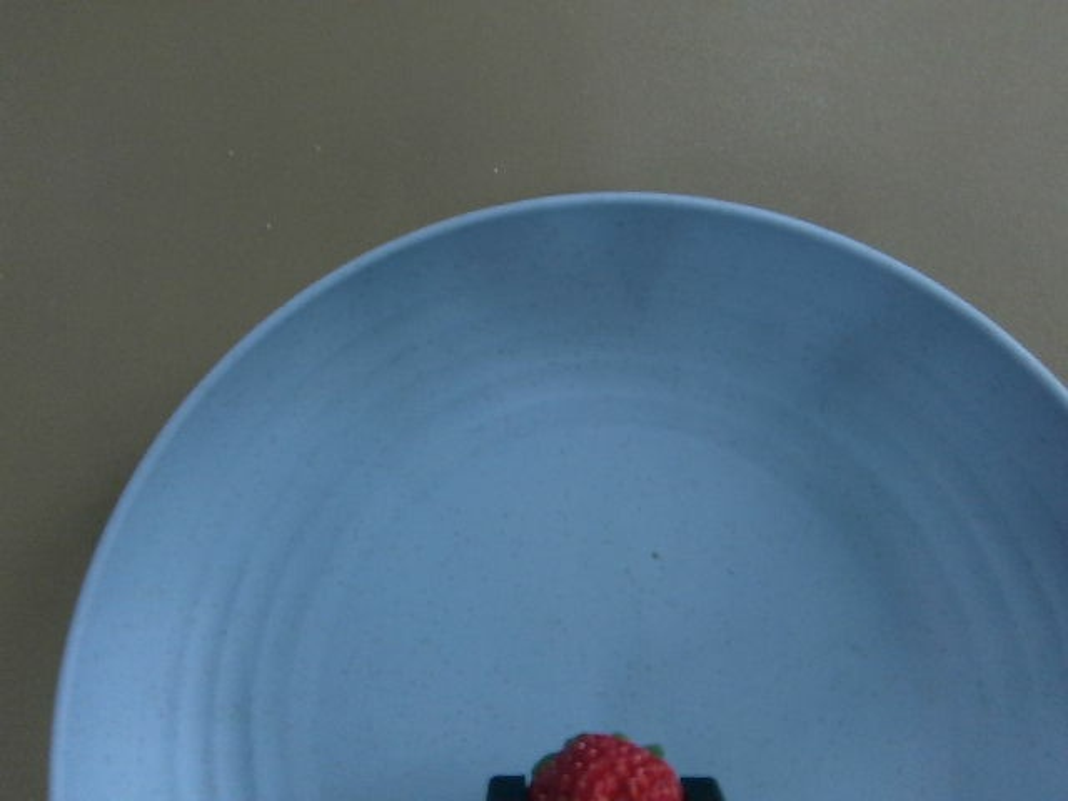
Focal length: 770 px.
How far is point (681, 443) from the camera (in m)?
0.179
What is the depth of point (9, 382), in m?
0.200
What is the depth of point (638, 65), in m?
0.196
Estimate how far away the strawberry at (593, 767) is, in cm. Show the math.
Actual size ≈ 2.2 cm
Edge pixels: (534, 767), (671, 767)
Size in pixels = 671 − 534 = 137 px
Distance = focal length × actual size ÷ size in pixels = 770 × 2.2 ÷ 137 = 12.4 cm
